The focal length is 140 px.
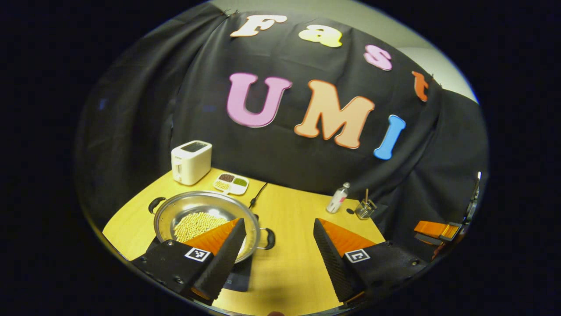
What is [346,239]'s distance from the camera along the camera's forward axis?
0.088m

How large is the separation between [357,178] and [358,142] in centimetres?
23.4

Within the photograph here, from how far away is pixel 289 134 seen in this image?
2.104 ft

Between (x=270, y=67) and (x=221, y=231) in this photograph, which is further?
(x=270, y=67)

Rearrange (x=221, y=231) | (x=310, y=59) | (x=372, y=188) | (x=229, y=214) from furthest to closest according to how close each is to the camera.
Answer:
(x=372, y=188) > (x=310, y=59) > (x=229, y=214) > (x=221, y=231)

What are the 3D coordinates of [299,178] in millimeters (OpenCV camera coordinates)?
(96, 107, 734)

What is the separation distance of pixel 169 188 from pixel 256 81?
0.682 m

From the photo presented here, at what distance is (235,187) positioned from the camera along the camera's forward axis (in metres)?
0.623

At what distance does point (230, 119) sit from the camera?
0.635 metres

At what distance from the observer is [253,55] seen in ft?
1.632

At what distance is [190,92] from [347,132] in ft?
2.841

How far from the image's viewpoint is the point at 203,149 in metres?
0.587

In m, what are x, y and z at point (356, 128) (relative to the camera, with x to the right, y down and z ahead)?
(0.358, -0.174, 0.584)

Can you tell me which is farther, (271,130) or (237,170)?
(237,170)

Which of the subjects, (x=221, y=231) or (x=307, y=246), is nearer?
(x=221, y=231)

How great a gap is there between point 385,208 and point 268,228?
0.867 meters

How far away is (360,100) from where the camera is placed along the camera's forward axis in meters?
0.533

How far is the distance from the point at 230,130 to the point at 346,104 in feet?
1.897

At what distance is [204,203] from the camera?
0.374m

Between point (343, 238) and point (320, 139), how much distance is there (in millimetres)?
589

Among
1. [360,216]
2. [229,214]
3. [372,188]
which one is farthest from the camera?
[372,188]

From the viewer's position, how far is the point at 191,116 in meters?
0.635

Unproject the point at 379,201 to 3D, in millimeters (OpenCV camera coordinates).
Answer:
(675, 320, 750)
